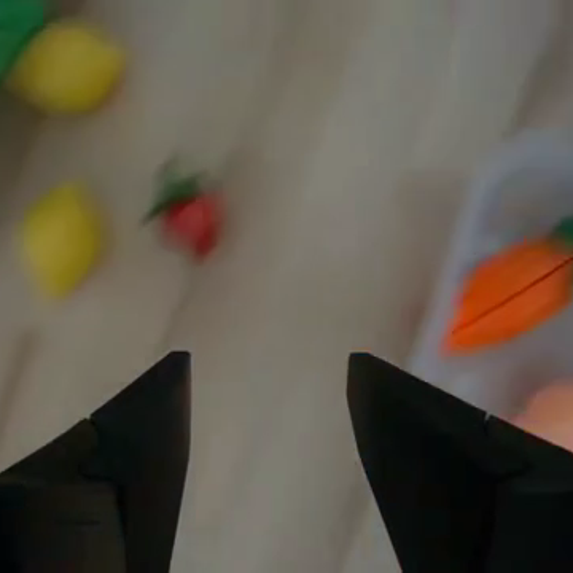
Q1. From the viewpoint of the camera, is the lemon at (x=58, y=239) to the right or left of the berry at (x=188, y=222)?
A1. Left

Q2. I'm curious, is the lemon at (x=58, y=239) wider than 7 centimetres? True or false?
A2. False

